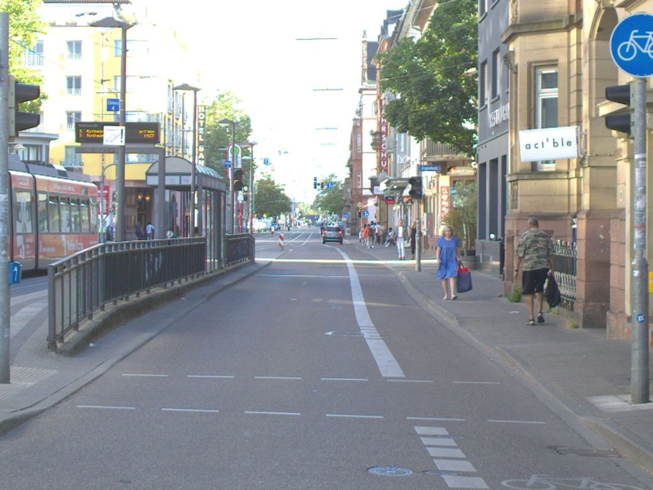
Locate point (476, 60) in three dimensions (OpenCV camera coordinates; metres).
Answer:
(5.56, -6.77, 62.16)

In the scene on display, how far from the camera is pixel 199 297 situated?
1377 inches

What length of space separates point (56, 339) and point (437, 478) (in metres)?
10.3

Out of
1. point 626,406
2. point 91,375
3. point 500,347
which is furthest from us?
point 500,347

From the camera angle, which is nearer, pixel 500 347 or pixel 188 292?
pixel 500 347

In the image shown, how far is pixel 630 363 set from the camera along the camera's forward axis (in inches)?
807

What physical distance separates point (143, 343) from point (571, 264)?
991 cm

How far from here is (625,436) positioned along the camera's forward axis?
13140mm

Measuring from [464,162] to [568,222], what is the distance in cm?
3453

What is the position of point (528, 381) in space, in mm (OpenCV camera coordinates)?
(2280, 1527, 18962)

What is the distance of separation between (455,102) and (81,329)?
42.6 metres

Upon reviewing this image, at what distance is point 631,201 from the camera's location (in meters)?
26.6

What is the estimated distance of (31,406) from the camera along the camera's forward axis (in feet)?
41.7

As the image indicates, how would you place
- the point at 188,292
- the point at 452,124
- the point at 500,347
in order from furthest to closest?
the point at 452,124 > the point at 188,292 > the point at 500,347

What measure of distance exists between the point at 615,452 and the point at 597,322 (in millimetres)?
13741

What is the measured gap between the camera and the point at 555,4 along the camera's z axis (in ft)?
111

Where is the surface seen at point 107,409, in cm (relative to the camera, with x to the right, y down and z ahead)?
(-177, 132, 1360)

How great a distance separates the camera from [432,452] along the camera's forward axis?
11.7 meters

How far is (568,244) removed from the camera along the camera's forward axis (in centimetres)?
3341

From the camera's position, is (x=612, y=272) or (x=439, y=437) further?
(x=612, y=272)

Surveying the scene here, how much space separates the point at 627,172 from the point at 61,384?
42.9 feet

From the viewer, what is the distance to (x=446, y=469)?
10.9 m
